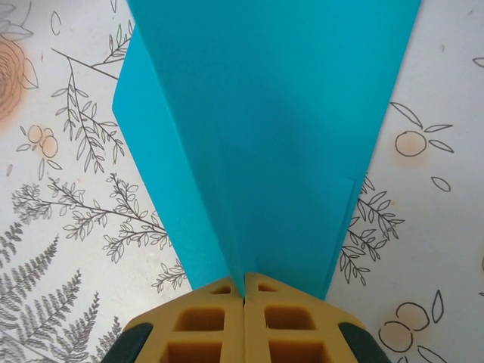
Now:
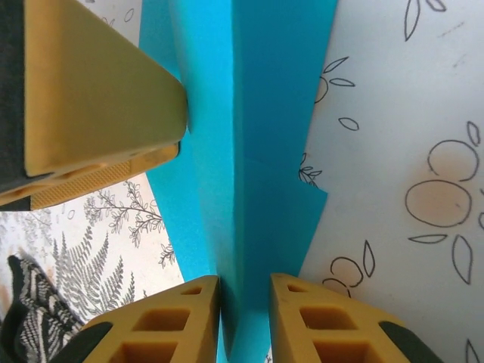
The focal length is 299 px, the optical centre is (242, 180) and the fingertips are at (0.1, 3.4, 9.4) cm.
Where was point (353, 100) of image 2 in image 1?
[450, 165]
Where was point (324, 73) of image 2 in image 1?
[425, 132]
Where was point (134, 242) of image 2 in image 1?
[112, 255]
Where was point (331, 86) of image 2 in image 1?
[429, 146]
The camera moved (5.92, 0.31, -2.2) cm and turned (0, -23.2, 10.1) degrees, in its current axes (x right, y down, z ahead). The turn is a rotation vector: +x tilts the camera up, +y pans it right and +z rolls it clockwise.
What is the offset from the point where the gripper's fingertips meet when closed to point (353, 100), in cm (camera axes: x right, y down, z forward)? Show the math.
In image 1: (450, 165)
Lens distortion: small
Without the rotation = (450, 165) rotated by (0, 23.2, -10.1) degrees = (709, 86)
Disparity in x = 709 - 353 = 356 px
Pixels from centre = 709 - 242 = 467 px
Depth = (focal length × move right - pixels from centre × move ahead) / disparity = (299 × 5.92 - 467 × (-2.2)) / 356 = (1770.08 - (-1027.4)) / 356 = 2797.48 / 356 = 7.9 cm
Right of the camera = (x - centre x) × depth / focal length = (353 - 242) × 7.9 / 299 = 2.9 cm
Down from the camera = (y - centre y) × depth / focal length = (100 - 180) × 7.9 / 299 = -2.1 cm
Offset = (right, down, depth) - fingertips = (2.9, -2.1, 7.9) - (0.1, 3.4, 9.4) = (2.8, -5.5, -1.5) cm
Between the fingers? no
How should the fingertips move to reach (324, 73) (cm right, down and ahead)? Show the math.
In image 1: (425, 132)
Lens distortion: small
Without the rotation = (425, 132) rotated by (0, 23.2, -10.1) degrees = (643, 50)
Disparity in x = 643 - 324 = 319 px
Pixels from centre = 643 - 242 = 401 px
Depth = (focal length × move right - pixels from centre × move ahead) / disparity = (299 × 5.92 - 401 × (-2.2)) / 319 = (1770.08 - (-882.2)) / 319 = 2652.28 / 319 = 8.3 cm
Right of the camera = (x - centre x) × depth / focal length = (324 - 242) × 8.3 / 299 = 2.3 cm
Down from the camera = (y - centre y) × depth / focal length = (73 - 180) × 8.3 / 299 = -3.0 cm
Offset = (right, down, depth) - fingertips = (2.3, -3.0, 8.3) - (0.1, 3.4, 9.4) = (2.2, -6.4, -1.1) cm
Between the fingers? no
